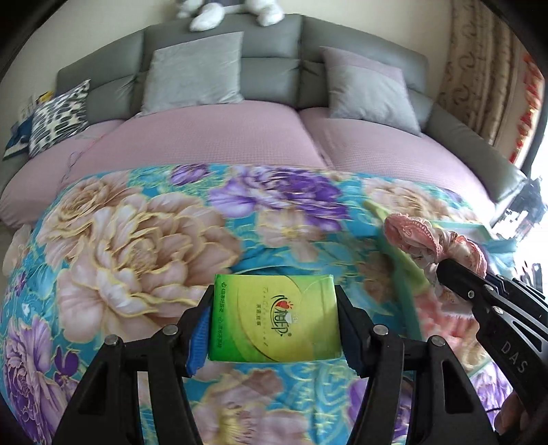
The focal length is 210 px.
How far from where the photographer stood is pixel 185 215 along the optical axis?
261 millimetres

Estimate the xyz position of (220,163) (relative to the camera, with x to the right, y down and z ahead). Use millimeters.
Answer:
(-98, -133, 363)

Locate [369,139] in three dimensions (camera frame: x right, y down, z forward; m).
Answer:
(0.277, -0.277, 0.513)

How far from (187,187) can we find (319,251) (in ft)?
0.709

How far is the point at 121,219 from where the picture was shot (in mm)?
241

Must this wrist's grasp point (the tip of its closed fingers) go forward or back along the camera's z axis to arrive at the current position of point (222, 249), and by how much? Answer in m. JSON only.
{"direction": "forward", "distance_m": 0.102}

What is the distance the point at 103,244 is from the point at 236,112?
0.526 meters

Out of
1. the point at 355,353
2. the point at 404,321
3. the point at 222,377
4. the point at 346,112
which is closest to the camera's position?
the point at 355,353

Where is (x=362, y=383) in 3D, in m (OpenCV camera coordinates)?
(0.083, 0.137, 0.147)

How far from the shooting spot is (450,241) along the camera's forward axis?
0.117m

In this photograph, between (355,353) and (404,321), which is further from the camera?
(404,321)

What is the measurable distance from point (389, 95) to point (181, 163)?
0.771 metres

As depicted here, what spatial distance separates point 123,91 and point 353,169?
3.481 feet

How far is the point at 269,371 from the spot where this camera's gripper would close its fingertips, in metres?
0.085

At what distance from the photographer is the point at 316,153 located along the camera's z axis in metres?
0.472

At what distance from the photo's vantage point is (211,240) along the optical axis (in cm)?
23.9

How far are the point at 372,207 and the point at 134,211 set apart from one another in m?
0.361

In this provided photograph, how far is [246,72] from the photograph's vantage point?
2.141ft

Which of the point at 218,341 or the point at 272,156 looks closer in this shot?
the point at 218,341

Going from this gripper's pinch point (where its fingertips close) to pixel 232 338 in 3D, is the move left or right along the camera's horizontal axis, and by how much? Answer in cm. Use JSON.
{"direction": "left", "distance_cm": 1.8}

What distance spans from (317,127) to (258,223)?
1.616ft

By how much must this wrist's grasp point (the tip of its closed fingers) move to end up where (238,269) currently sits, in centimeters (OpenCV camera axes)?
(-3.6, 0.0, 8.6)

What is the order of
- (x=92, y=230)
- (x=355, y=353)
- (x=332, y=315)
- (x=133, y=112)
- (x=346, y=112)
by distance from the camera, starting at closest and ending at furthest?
(x=355, y=353) → (x=332, y=315) → (x=92, y=230) → (x=346, y=112) → (x=133, y=112)

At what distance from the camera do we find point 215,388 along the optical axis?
0.139 m

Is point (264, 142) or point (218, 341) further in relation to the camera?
point (264, 142)

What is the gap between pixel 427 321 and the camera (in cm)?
16.3

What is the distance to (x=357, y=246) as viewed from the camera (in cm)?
25.1
